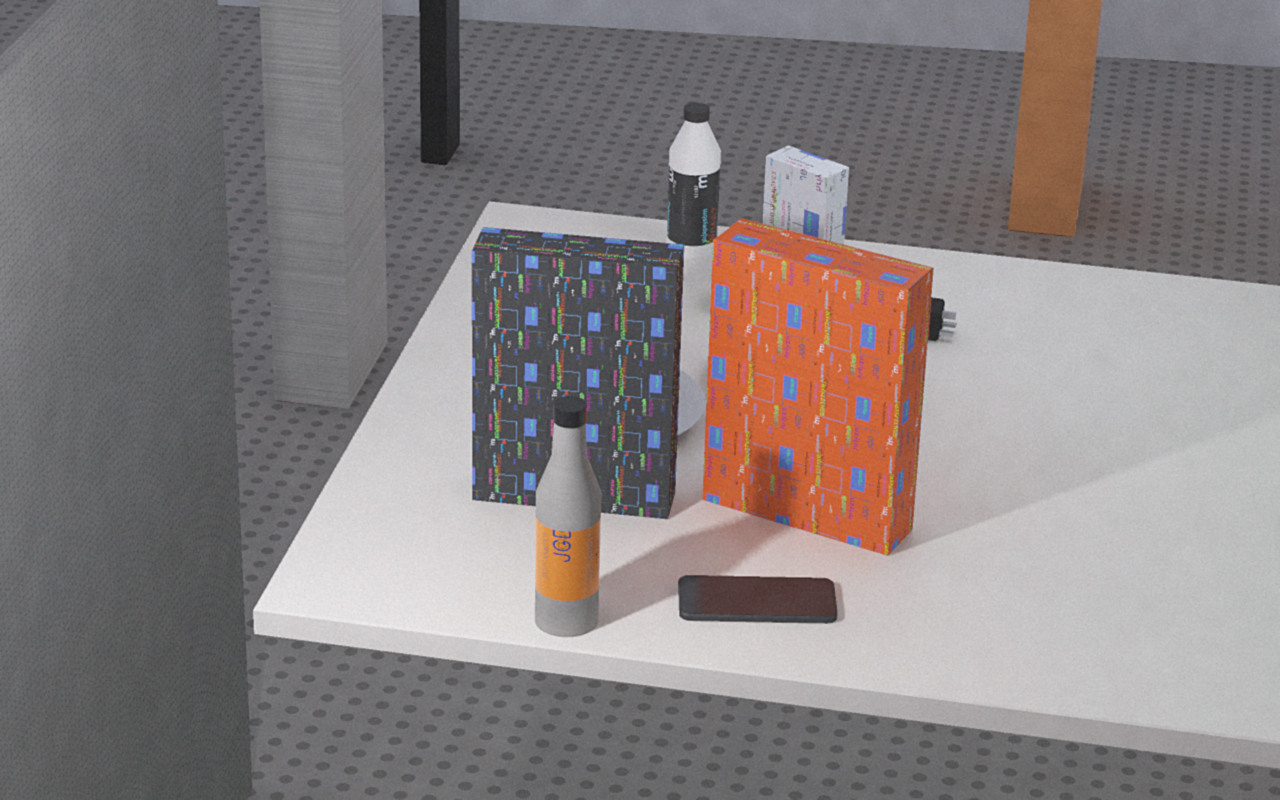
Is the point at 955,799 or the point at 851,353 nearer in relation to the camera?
the point at 851,353

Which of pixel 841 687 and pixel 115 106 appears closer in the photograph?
pixel 841 687

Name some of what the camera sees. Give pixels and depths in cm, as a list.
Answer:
- phone (757, 599): 284.5 cm
- bottle (568, 529): 273.7 cm

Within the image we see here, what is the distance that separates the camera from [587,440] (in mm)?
2955

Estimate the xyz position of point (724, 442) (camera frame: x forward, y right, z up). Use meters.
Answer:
(2.976, 0.084, -0.042)

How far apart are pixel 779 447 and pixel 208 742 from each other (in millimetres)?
1252

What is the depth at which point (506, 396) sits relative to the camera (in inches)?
115.95

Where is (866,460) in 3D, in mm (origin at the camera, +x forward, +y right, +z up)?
(2900, 218, -58)

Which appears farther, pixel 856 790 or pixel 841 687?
pixel 856 790

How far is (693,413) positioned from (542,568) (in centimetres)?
42.5

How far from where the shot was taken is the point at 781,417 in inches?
115.30

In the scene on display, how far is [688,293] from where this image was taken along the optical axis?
3.427 meters

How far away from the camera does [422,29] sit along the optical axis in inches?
230.47

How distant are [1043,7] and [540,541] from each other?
9.996ft

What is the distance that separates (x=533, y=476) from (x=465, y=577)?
0.500ft

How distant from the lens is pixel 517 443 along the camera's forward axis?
2.969m

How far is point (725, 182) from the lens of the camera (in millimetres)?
5951

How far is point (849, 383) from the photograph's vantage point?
287.2 cm
